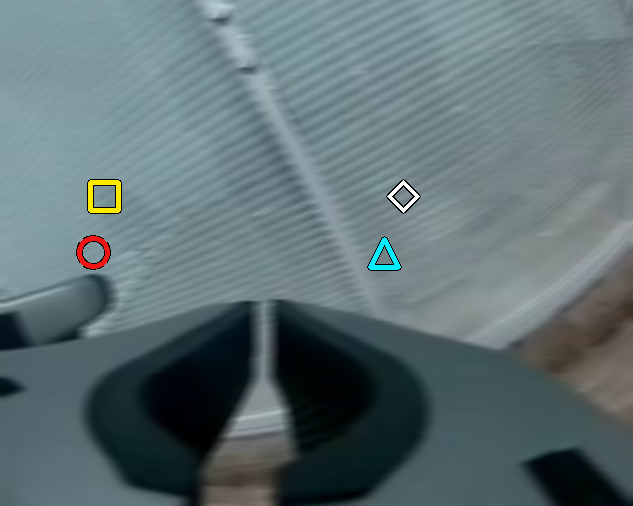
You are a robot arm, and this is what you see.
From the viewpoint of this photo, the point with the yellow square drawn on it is 0.511 meters away.
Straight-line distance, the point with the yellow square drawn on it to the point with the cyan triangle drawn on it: 0.687 meters.
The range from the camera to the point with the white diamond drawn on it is 0.585 meters.
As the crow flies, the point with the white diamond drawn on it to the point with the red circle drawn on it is 0.801 meters.
